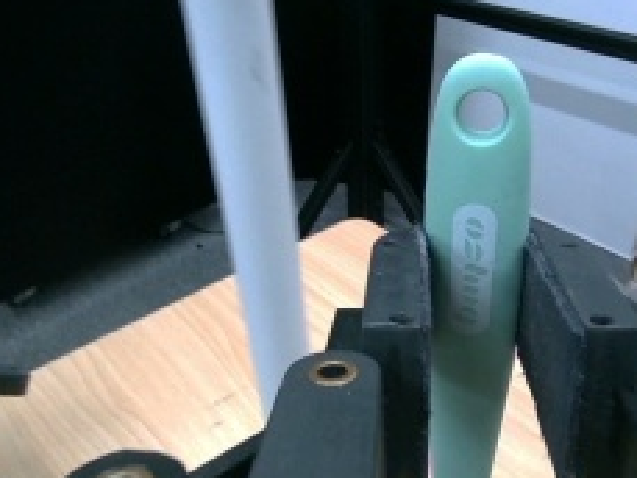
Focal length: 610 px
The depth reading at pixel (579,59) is 1.37 metres.
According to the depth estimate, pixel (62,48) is 1.35 metres from the camera.
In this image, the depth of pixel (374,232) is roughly 0.72 metres.
